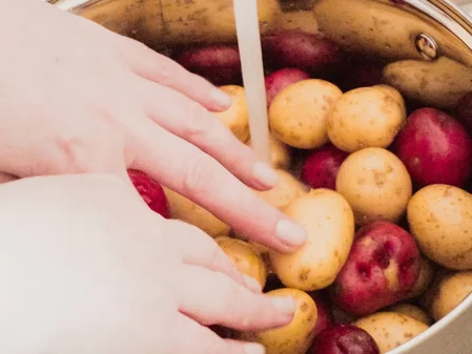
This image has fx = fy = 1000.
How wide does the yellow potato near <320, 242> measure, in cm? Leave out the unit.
3.1
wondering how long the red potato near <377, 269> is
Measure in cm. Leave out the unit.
4.1
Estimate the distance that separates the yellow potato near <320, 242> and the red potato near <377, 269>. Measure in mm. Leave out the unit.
27
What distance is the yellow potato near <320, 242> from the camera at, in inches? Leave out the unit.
16.1
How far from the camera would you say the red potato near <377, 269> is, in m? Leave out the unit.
0.413
